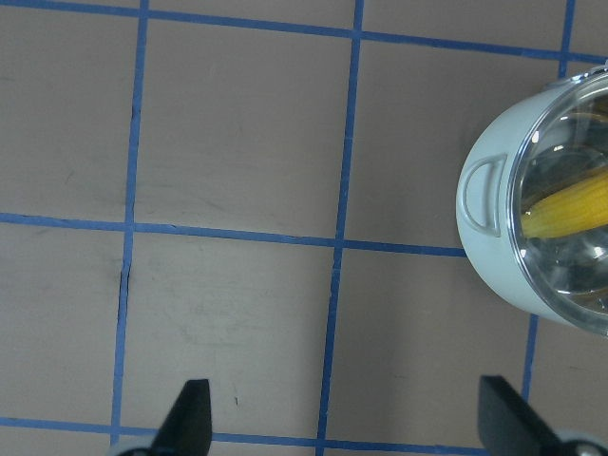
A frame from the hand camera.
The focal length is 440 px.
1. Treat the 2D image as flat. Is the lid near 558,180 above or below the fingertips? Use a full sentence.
The lid near 558,180 appears above the fingertips in the 2D image.
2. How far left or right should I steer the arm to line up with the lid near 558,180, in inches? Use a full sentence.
The lateral shift required before the jaws line up with the lid near 558,180 is 10.1 inches to the right.
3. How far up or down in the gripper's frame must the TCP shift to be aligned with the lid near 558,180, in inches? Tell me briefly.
Go 3.0 inches up.
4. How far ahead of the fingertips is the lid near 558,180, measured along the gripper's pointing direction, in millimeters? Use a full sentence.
Moving straight along its axis, the tool tip reaches the level of the lid near 558,180 after 319 millimeters.
